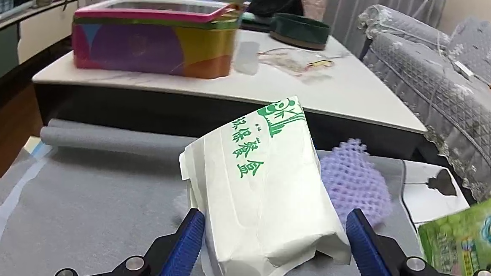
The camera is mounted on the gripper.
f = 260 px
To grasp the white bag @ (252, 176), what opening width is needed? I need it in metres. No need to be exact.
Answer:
0.05 metres
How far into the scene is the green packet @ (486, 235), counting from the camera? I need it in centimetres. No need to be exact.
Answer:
16 centimetres
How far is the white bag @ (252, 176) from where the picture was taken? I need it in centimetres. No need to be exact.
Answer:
12 centimetres
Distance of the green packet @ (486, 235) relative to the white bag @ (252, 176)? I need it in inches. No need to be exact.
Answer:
8 inches
